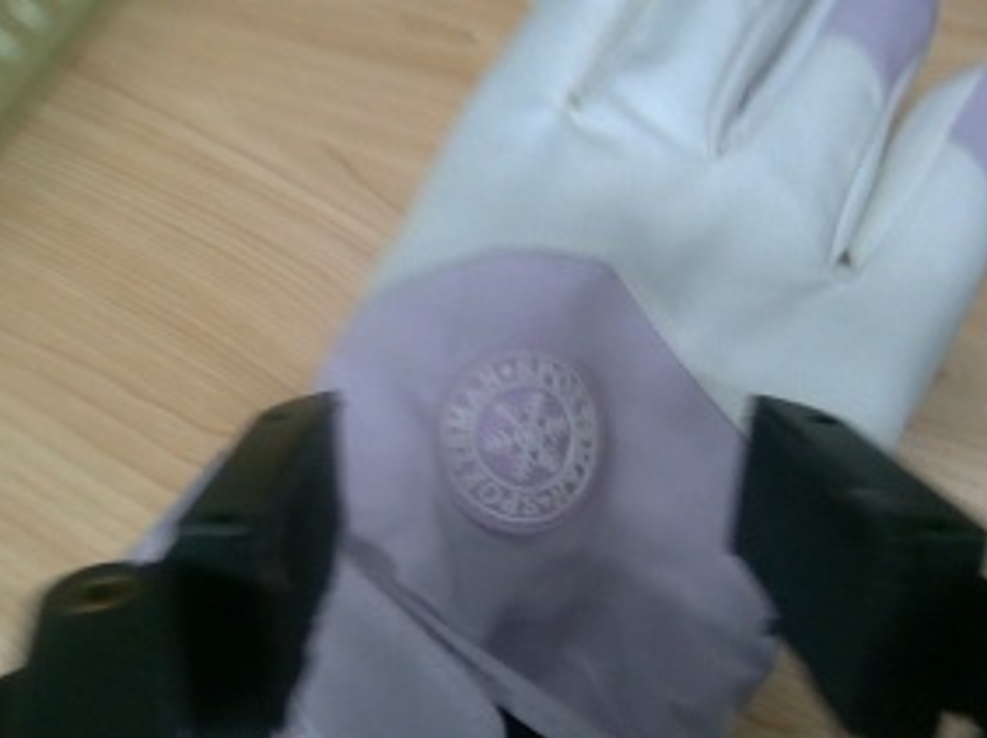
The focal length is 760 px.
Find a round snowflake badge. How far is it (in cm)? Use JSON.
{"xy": [519, 421], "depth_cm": 10.1}
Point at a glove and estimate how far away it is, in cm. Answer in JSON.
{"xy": [684, 246], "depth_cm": 11.4}
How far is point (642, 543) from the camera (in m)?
0.101
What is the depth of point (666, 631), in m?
0.097
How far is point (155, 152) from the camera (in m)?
0.259
